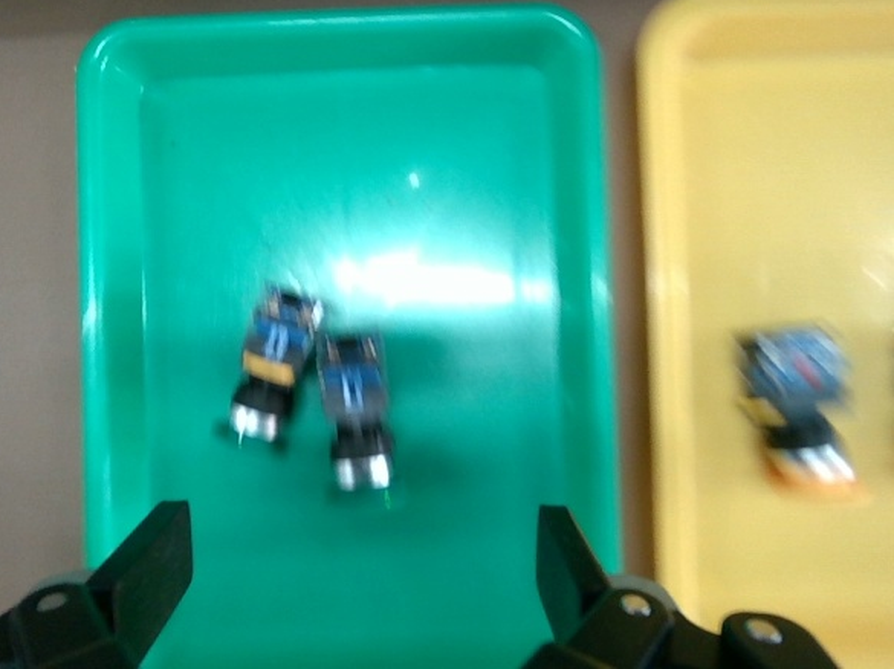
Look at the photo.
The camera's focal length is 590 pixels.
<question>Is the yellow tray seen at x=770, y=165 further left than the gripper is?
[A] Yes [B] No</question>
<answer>B</answer>
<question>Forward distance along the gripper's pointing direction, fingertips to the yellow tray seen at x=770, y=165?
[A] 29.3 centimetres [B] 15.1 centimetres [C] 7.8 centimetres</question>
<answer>B</answer>
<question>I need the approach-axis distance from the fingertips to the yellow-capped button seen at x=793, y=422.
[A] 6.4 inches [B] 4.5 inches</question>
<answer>B</answer>
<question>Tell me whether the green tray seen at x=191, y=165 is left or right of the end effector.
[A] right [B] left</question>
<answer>B</answer>
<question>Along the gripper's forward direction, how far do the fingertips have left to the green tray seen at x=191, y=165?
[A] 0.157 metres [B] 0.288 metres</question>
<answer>A</answer>
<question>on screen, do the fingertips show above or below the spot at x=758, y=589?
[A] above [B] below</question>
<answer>A</answer>
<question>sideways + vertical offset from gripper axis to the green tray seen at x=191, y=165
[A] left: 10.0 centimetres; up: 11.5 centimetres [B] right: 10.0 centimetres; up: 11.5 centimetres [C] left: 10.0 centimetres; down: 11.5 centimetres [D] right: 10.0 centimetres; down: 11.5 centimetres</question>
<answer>A</answer>
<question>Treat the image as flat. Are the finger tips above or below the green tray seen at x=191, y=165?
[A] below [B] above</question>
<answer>A</answer>
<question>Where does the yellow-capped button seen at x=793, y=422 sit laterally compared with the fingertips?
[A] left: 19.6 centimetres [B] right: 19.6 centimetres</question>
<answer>B</answer>
